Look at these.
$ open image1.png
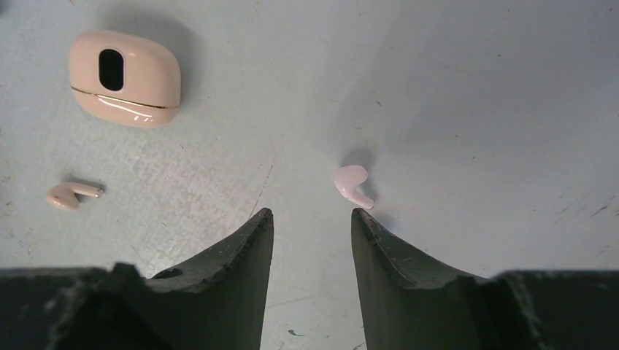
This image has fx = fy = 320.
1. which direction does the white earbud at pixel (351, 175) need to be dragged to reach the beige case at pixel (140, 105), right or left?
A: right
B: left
B
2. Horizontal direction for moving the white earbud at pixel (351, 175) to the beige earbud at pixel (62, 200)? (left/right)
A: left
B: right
A
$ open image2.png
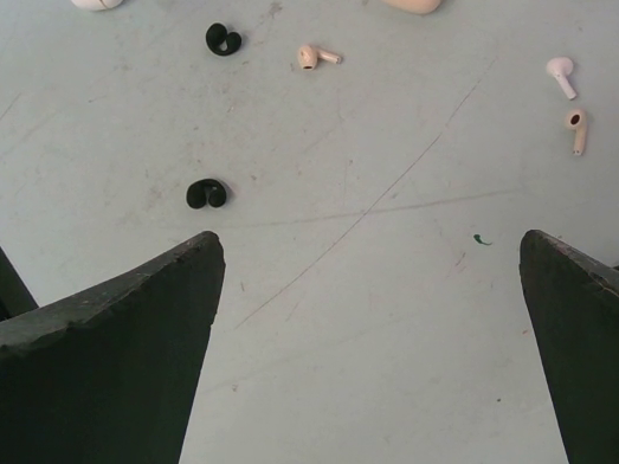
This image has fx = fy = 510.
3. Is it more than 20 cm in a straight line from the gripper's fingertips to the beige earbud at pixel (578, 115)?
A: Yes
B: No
A
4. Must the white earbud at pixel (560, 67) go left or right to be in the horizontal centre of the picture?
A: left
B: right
A
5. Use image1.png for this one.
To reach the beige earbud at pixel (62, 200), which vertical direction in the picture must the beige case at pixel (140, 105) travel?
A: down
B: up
A
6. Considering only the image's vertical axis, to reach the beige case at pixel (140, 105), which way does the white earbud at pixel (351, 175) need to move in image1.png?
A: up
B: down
A
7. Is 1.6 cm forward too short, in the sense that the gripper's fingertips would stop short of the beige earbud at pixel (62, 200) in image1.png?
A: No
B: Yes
B
